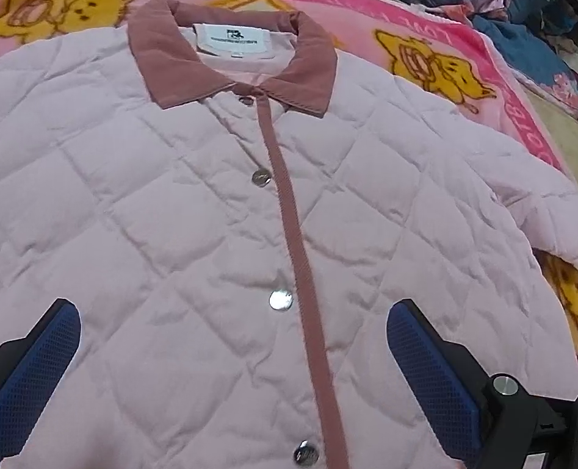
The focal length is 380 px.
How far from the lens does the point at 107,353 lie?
180 millimetres

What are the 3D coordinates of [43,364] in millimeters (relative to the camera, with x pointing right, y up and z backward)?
(-61, -35, -77)

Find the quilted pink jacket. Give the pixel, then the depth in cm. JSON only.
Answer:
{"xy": [171, 229], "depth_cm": 23.9}

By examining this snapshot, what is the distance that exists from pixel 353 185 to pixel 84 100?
0.788 feet

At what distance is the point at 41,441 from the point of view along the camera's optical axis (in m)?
0.14

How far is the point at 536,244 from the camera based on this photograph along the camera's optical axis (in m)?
0.34

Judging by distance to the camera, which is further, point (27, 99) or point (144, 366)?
point (27, 99)

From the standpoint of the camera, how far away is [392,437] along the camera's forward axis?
199 mm

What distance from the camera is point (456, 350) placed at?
0.09 m

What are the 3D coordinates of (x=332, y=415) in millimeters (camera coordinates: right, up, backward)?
(28, -104, -199)

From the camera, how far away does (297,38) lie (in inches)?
16.35

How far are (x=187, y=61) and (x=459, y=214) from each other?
291 millimetres

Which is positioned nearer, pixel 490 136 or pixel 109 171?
pixel 109 171

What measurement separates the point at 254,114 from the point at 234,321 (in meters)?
0.19

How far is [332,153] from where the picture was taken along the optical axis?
0.32 meters

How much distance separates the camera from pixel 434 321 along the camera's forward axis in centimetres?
25.3

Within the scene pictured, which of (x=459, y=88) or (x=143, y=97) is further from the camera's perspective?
(x=459, y=88)

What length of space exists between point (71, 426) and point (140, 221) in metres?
0.14
